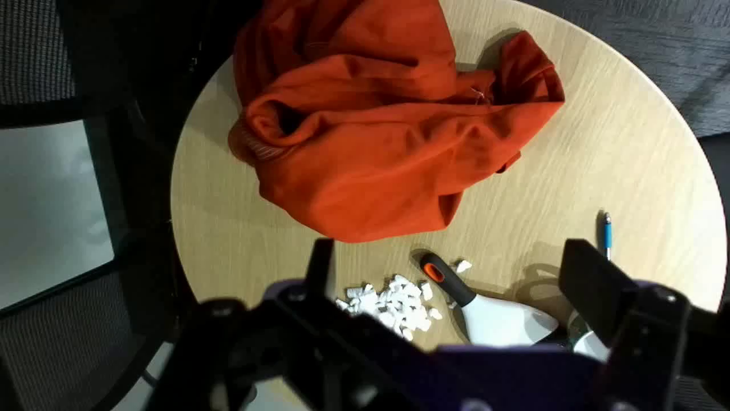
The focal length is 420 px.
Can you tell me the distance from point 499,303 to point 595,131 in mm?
300

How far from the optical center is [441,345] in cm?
76.2

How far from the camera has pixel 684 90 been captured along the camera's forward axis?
3.803ft

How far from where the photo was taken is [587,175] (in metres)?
0.574

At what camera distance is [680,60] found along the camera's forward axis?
1131 millimetres

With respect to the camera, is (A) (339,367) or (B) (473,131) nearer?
(A) (339,367)

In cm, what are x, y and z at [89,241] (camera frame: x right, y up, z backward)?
(-121.2, -15.1, -181.8)

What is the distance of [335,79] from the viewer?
438 millimetres

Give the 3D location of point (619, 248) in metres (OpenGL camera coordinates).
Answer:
(0.363, -0.059, -0.607)

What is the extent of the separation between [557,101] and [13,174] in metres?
1.704

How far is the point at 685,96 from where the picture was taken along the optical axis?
1164 millimetres

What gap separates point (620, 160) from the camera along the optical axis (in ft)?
1.821

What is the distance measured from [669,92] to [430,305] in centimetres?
98.3

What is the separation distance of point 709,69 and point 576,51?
3.004 ft

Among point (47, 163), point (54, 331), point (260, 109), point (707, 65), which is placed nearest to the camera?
point (260, 109)

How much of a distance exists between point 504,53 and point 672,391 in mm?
510

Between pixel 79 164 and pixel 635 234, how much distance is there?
1.892 m

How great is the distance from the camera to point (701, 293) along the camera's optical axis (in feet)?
1.980

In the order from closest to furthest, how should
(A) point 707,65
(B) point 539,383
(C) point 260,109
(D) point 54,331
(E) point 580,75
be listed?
(B) point 539,383
(C) point 260,109
(E) point 580,75
(D) point 54,331
(A) point 707,65

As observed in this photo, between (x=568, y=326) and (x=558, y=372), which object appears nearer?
(x=558, y=372)

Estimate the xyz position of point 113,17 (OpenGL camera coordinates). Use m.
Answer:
(-0.434, 0.323, -0.714)

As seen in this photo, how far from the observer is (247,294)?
850mm

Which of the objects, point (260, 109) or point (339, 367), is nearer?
point (339, 367)
